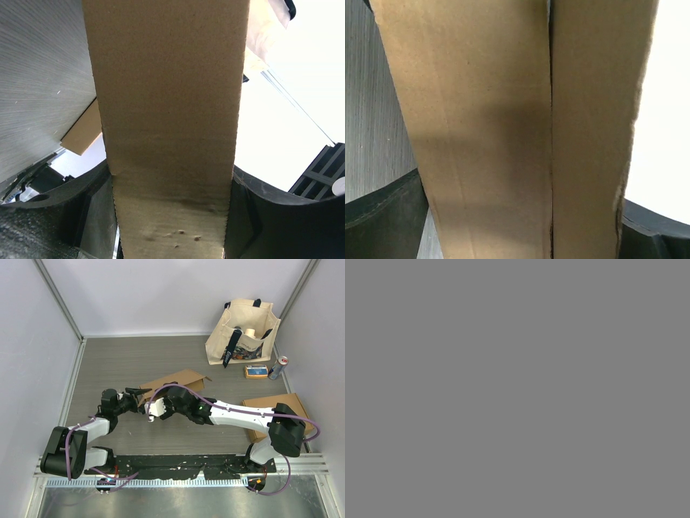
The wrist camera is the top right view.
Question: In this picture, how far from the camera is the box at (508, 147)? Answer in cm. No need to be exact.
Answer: 9 centimeters

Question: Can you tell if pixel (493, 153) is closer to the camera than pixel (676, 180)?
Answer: yep

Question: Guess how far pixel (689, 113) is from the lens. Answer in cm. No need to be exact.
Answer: 54 centimeters

